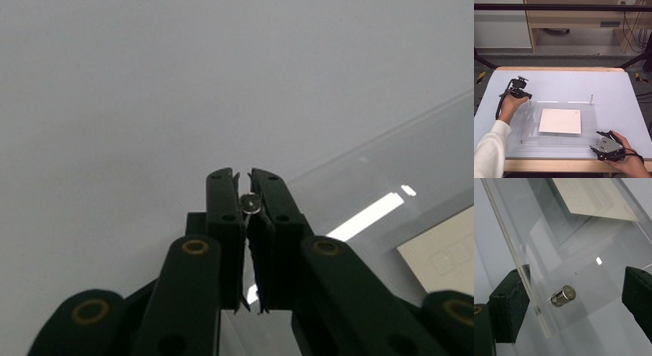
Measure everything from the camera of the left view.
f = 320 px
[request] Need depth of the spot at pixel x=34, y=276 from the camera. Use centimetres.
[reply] About 12.7 centimetres.
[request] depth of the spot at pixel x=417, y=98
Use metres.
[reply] About 0.188 metres.
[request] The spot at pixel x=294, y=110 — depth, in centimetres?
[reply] About 17.1 centimetres.
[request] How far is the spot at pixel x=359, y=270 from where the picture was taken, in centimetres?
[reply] About 6.7 centimetres.
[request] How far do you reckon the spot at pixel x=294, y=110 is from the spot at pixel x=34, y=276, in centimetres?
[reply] About 14.4 centimetres.
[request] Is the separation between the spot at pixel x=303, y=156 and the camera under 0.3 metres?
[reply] Yes.
